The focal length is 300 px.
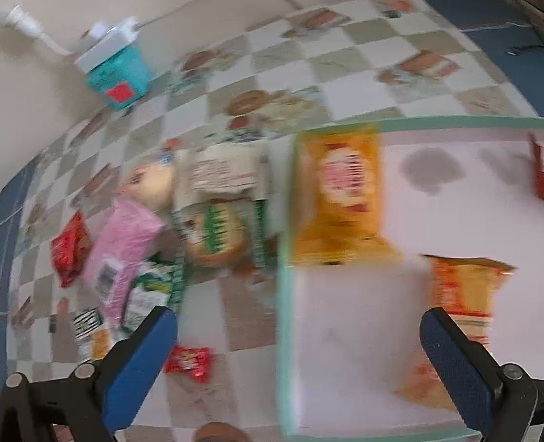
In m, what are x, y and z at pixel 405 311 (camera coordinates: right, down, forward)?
(0.090, 0.063, 0.180)

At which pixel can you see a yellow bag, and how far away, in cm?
(346, 197), 18.2 cm

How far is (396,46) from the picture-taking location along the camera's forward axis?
0.29 metres

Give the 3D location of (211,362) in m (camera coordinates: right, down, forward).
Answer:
(-0.050, 0.112, 0.211)

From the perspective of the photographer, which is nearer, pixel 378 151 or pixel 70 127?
pixel 378 151

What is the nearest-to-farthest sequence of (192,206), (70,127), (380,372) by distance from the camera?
(380,372) < (192,206) < (70,127)

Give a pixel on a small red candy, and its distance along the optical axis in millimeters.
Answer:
(190, 361), 203 millimeters

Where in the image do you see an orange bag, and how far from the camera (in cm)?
(458, 302), 13.8 cm

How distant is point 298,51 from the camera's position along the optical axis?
34.2 cm

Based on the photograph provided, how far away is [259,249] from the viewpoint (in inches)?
9.03

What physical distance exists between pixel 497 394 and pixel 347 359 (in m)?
0.14

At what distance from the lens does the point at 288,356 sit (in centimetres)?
17.2

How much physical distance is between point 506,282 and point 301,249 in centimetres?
15.5

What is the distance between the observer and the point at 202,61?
40.6 cm

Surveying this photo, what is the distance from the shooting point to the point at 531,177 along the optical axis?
0.589 feet

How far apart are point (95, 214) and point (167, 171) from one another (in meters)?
0.15

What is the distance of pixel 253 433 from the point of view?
177 millimetres

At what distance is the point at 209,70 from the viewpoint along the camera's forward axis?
15.20 inches

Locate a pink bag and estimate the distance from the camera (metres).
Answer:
(124, 249), 0.221 metres

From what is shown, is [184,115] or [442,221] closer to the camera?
[442,221]

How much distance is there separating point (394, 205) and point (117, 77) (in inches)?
16.86

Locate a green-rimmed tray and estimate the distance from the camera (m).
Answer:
[286,340], 0.175 m
